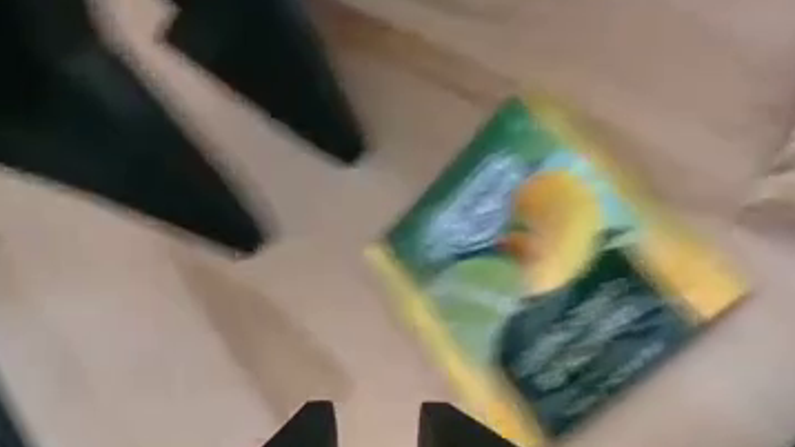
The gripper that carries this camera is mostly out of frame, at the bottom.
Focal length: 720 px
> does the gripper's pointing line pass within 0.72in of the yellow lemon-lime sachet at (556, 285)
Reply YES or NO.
NO.
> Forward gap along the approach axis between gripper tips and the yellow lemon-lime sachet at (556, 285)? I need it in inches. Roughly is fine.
3
